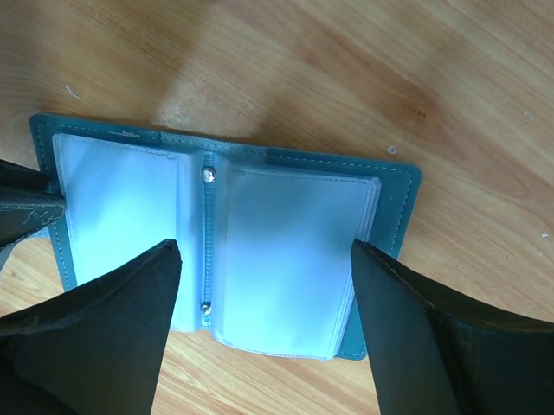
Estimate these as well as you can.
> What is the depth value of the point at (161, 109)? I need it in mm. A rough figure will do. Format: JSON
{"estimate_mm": 142}
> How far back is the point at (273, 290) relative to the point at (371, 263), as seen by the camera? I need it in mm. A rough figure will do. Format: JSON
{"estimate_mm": 40}
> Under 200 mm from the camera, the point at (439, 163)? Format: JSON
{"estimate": true}
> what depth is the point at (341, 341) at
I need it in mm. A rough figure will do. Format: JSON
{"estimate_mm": 177}
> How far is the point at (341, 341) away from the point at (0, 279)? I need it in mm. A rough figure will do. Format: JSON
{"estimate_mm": 189}
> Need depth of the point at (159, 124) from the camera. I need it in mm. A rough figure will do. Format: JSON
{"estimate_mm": 145}
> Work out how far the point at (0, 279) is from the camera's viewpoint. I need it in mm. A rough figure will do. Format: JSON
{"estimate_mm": 203}
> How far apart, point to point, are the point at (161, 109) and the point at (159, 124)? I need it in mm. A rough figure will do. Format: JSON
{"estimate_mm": 6}
